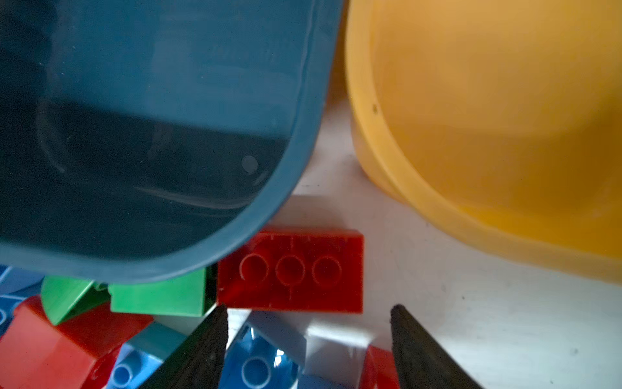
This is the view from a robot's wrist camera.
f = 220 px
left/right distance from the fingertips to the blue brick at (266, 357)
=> Left by 1.9 centimeters
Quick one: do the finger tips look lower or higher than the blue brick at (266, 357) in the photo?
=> Higher
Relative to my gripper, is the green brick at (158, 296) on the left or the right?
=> Left
